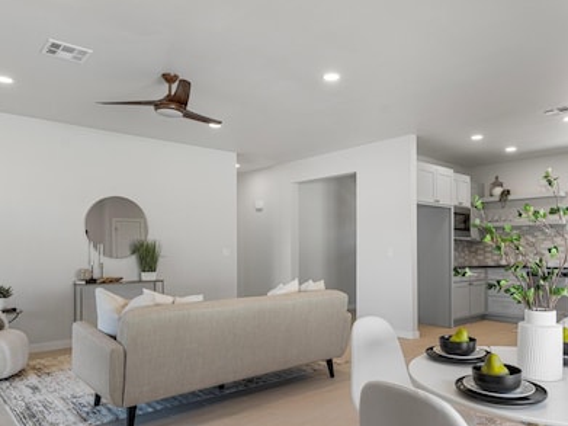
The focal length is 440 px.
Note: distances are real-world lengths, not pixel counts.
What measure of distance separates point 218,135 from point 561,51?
406 cm

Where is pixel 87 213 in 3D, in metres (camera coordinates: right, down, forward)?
(-2.43, 0.02, 5.69)

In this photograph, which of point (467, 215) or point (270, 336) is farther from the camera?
point (467, 215)

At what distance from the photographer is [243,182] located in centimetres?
892

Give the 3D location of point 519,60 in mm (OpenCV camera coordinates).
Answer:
(1890, -1212, 3502)

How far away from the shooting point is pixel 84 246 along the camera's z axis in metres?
5.63

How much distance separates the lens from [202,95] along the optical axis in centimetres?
446

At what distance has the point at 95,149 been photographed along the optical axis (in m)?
5.80

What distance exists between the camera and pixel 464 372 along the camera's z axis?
1603 mm

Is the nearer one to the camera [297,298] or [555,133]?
[297,298]

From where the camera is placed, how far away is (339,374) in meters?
4.04

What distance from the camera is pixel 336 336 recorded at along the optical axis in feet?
12.7

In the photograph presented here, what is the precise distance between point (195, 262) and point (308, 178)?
7.53ft

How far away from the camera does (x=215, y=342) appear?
3106 mm

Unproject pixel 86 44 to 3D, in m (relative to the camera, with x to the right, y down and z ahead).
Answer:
(-1.44, -1.22, 3.45)

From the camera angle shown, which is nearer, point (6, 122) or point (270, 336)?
point (270, 336)

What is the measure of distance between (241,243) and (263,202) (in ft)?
3.38

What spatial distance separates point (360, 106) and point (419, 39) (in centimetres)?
152

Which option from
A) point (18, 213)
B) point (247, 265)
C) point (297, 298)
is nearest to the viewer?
point (297, 298)

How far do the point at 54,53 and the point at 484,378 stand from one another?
374 cm

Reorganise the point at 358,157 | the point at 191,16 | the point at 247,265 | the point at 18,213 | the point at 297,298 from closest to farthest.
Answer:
the point at 191,16 → the point at 297,298 → the point at 18,213 → the point at 358,157 → the point at 247,265

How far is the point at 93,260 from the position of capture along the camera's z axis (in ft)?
18.7

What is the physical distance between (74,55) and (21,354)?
2683 millimetres
